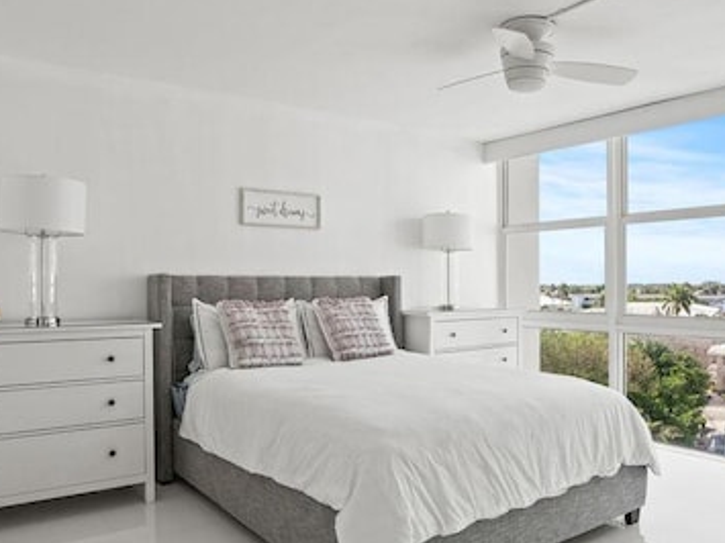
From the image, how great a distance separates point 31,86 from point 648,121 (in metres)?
3.82

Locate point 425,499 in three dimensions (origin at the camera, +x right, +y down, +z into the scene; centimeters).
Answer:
(22, 77, 220)

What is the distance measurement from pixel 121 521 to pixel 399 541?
1.77 meters

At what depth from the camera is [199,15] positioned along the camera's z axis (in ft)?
10.2

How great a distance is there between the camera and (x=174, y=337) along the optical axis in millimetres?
3976

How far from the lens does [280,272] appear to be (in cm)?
457

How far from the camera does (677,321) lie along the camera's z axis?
4427 mm

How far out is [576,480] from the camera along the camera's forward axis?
8.74 feet

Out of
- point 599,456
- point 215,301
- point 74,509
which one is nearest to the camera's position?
point 599,456

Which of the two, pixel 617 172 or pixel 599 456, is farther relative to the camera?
pixel 617 172

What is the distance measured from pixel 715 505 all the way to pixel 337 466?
2206 millimetres

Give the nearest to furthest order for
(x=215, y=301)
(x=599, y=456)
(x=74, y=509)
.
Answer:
(x=599, y=456)
(x=74, y=509)
(x=215, y=301)

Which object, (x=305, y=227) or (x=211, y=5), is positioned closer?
(x=211, y=5)

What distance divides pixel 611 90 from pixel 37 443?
3839mm

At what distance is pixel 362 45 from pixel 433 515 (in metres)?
2.36

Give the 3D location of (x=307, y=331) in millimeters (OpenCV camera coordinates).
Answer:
(-344, 388, 4202)

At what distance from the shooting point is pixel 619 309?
480 centimetres

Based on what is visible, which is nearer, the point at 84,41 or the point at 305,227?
the point at 84,41

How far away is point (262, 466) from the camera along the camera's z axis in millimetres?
2713

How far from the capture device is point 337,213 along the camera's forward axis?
4.87 m

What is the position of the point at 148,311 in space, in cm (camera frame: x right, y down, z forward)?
(-129, 25, 405)

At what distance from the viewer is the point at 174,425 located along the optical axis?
379 centimetres

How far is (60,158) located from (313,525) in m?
2.64
